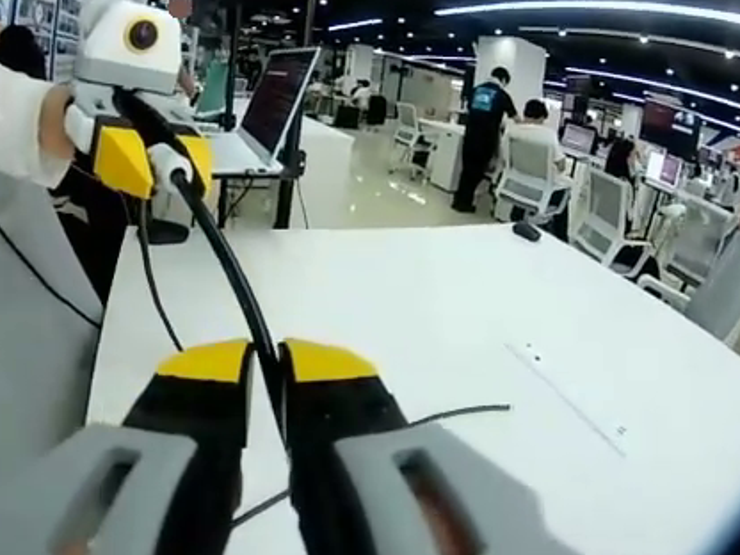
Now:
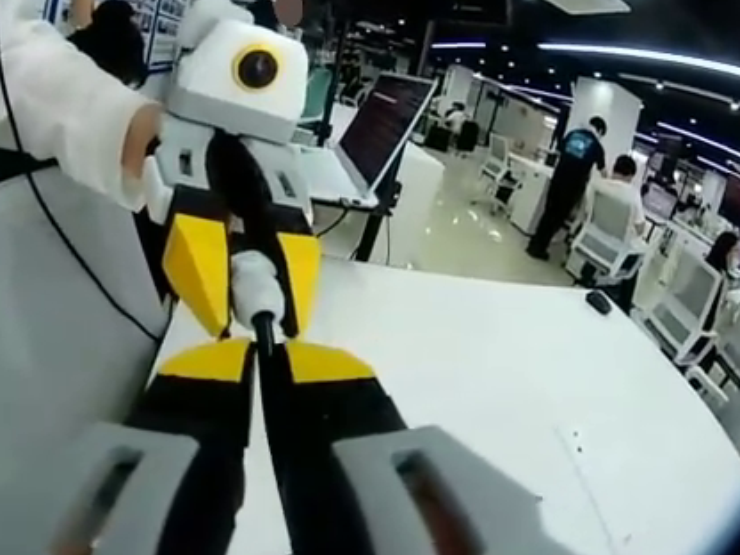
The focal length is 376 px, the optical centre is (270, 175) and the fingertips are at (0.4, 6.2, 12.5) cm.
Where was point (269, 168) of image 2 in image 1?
[161, 108]
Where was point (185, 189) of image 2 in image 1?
[103, 117]
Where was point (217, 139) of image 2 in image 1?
[118, 94]
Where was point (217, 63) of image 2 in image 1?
[111, 35]
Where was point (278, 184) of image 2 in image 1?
[169, 115]
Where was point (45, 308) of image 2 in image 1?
out of view
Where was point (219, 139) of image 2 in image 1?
[119, 94]
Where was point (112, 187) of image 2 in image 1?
[33, 169]
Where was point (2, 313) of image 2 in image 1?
out of view
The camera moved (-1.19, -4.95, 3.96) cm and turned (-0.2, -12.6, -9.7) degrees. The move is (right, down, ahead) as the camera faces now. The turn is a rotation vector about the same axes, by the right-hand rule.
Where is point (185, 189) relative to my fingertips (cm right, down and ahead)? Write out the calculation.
In image 1: (103, 117)
Lens distortion: too large to triangulate
Depth ≈ 17.2 cm
Right of the camera = (x - centre x) · depth / focal length = (185 - 270) · 17.2 / 376 = -3.9 cm
Down from the camera = (y - centre y) · depth / focal length = (189 - 175) · 17.2 / 376 = 0.6 cm
From the fingertips = (right, down, depth) - fingertips = (-3.9, 0.6, 17.2) - (0.4, 6.2, 12.5) = (-4.3, -5.6, 4.7) cm
Between the fingers? no
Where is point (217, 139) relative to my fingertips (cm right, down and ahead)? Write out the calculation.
In image 1: (118, 94)
Lens distortion: too large to triangulate
Depth ≈ 22.3 cm
Right of the camera = (x - centre x) · depth / focal length = (217 - 270) · 22.3 / 376 = -3.1 cm
Down from the camera = (y - centre y) · depth / focal length = (139 - 175) · 22.3 / 376 = -2.1 cm
From the fingertips = (right, down, depth) - fingertips = (-3.1, -2.1, 22.3) - (0.4, 6.2, 12.5) = (-3.5, -8.3, 9.8) cm
Between the fingers? no
